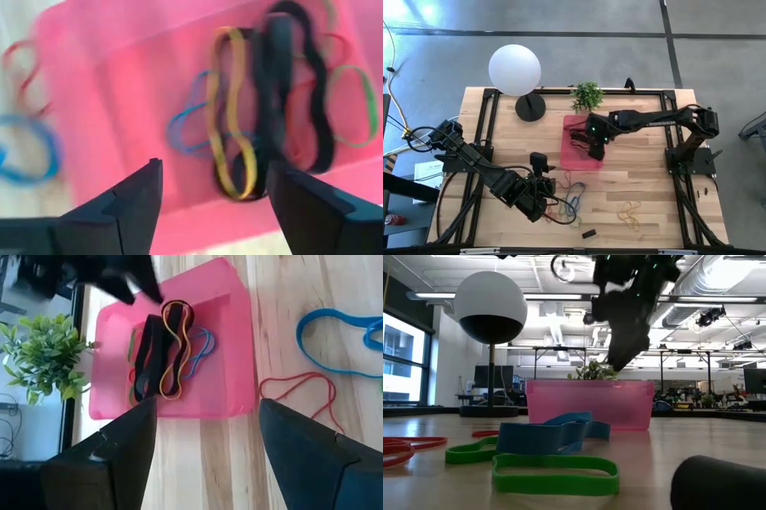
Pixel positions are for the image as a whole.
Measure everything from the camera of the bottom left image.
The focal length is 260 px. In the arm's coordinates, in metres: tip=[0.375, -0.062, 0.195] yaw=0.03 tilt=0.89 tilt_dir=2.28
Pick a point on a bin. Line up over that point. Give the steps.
Bin: pixel (168, 357)
Spot straight below the gripper: (324, 432)
Gap right in the image ≈ -0.201 m
Gap up in the image ≈ 0.118 m
Image right, in the arm's axes = (cos(yaw), sin(yaw)) = (cos(0.03), sin(0.03)) = (1.000, 0.030)
Image up, in the arm's axes = (-sin(yaw), cos(yaw)) = (-0.030, 1.000)
Move = gap right × image right + gap up × image up = -0.201 × (1.000, 0.030) + 0.118 × (-0.030, 1.000) = (-0.205, 0.112) m
Target = tip + move = (0.375, -0.062) + (-0.205, 0.112) = (0.170, 0.050) m
Distance to move = √((-0.205)² + 0.112²) = 0.234 m
Lined up already (within 0.02 m)? 0.234 ≥ 0.02, so no
